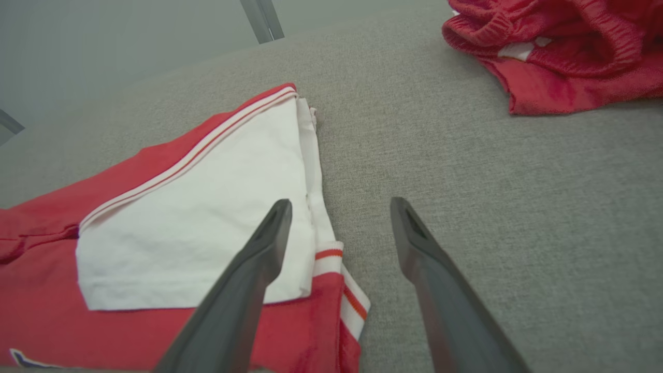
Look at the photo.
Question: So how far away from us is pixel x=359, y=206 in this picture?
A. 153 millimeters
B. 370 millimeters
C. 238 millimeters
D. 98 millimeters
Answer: A

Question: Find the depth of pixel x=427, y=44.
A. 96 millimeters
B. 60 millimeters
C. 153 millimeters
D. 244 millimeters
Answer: D

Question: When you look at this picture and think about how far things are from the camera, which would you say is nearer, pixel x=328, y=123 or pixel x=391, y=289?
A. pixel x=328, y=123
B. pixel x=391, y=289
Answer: B

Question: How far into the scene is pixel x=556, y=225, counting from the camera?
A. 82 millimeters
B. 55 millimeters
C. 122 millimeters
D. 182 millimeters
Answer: C

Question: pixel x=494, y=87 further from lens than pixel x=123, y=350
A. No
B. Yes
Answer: B

